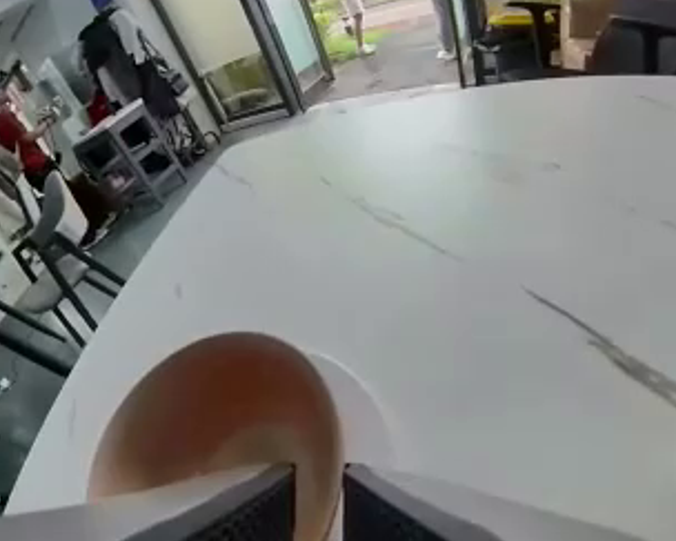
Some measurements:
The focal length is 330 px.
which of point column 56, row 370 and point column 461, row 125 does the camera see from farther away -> The farther one is point column 56, row 370.
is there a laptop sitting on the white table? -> no, there's no laptop on the table.
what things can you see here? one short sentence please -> there's an orange-brown bowl-like object on a white marbled table, with gripper fingers in front and chairs, a small shelf, glass doors and some people in the background.
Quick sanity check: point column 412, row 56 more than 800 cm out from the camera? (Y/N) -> N
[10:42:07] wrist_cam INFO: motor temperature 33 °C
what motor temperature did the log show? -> 33 °C
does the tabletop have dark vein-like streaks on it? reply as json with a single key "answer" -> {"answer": "yes"}
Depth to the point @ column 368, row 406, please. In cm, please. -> The camera is 15.1 cm from the point @ column 368, row 406.
